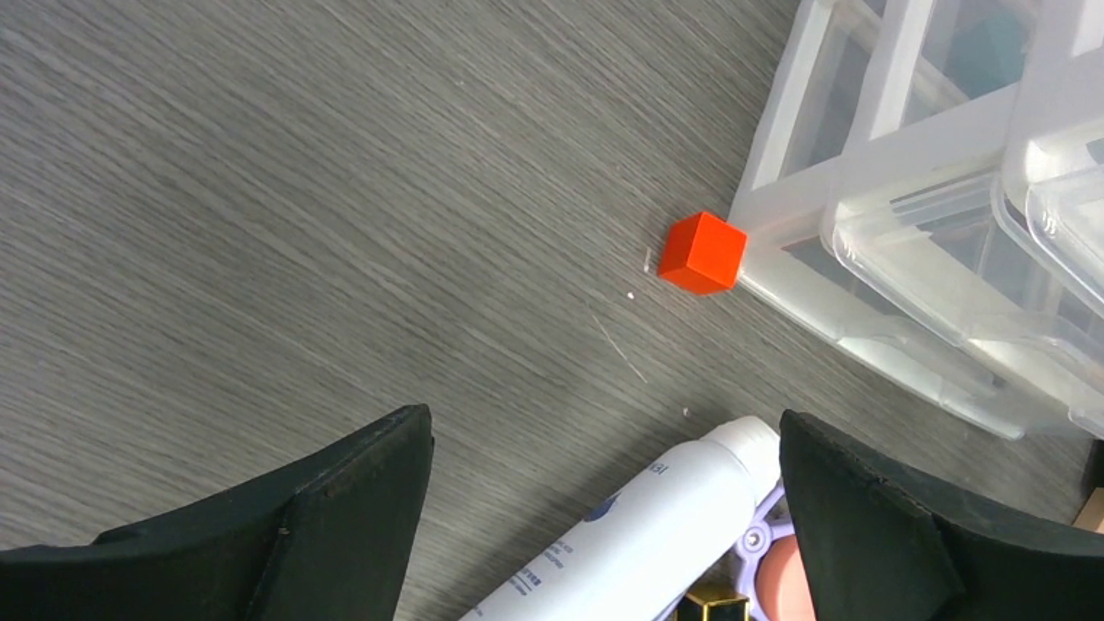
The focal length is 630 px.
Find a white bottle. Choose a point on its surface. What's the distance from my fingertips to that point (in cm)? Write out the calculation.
Where the fingertips would meet: at (604, 427), depth ≈ 14.9 cm
White bottle: at (562, 617), depth ≈ 20.1 cm
Forward = object depth − fingertip depth = 20.1 − 14.9 = 5.2 cm
Right of the fingertips ≈ -1.4 cm
Down from the fingertips ≈ 6.8 cm
Distance = √(forward² + right² + down²) = √(5.2² + (-1.4)² + 6.8²) = 8.7 cm
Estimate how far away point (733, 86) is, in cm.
29.0
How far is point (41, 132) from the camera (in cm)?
17.8
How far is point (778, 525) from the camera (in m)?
0.268
